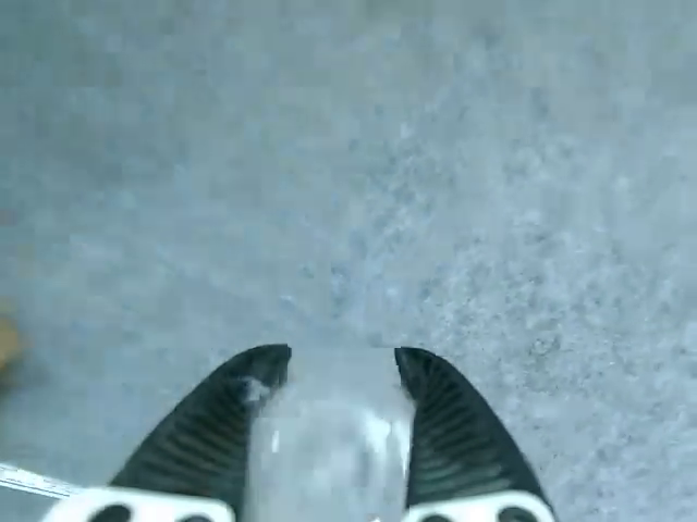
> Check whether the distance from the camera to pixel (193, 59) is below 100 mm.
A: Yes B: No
B
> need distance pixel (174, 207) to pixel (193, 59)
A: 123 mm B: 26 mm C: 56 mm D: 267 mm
C
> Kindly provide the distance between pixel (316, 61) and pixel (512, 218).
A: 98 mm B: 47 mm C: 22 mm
A
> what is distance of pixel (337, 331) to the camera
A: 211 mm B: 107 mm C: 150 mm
A
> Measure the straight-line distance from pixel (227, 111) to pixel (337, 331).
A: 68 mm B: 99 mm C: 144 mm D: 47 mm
B
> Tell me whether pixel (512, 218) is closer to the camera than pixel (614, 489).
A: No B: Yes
B
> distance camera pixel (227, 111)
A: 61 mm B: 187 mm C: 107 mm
B
